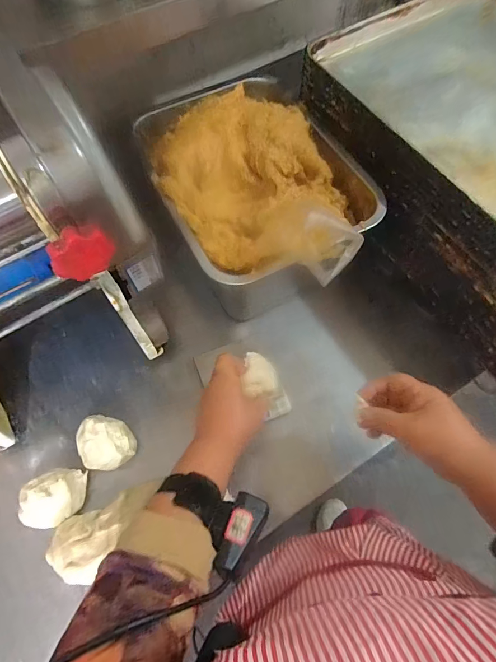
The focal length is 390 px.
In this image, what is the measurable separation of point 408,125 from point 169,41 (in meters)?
0.547

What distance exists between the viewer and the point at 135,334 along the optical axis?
0.509 metres

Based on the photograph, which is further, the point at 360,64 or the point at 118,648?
the point at 360,64

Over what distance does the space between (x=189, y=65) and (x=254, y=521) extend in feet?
2.926

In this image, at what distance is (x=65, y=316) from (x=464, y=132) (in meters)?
0.628

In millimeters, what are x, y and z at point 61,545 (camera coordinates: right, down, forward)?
(-207, 239, 431)

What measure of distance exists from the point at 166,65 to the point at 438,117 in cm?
57.0

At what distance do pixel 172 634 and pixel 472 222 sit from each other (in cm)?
49.7

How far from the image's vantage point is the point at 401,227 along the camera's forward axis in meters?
0.557

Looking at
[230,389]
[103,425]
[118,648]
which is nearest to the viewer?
[118,648]

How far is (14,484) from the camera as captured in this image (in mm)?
506

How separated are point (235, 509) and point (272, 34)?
982mm

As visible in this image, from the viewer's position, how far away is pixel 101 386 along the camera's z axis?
1.839 ft

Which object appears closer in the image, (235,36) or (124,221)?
(124,221)

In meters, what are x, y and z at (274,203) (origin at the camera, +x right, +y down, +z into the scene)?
(0.033, -0.164, 0.497)

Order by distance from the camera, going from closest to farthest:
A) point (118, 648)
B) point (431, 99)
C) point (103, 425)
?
point (118, 648) < point (103, 425) < point (431, 99)

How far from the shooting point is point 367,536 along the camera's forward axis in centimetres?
38.1

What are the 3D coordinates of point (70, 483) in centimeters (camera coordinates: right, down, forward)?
(-21.7, 18.7, 47.4)

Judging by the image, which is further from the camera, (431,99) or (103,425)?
(431,99)

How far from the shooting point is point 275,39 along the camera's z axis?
0.882 m

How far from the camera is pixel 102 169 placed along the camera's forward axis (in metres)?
0.320

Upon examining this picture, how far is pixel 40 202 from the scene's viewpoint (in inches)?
10.67

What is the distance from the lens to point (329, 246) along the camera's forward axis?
1.509ft
